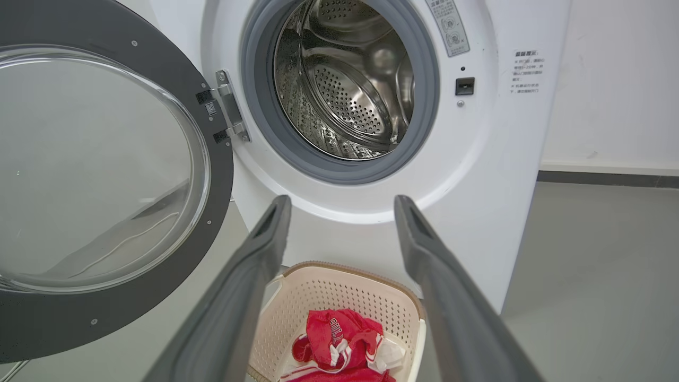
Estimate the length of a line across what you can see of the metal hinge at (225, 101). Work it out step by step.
Actual span ~ 12.1 cm
Opposite edges: (216, 73), (237, 135)
Apparent span = sqrt((237 - 216)**2 + (135 - 73)**2) = 65 px
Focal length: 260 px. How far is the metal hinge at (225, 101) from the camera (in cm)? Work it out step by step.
Depth = focal length * actual span / apparent span = 260 * 12.1 / 65 = 48.4 cm
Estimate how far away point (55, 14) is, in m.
0.312
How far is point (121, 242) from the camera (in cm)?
42.9
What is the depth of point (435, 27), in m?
0.319
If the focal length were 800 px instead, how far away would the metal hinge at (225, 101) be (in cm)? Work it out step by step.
Depth = focal length * actual span / apparent span = 800 * 12.1 / 65 = 148.9 cm
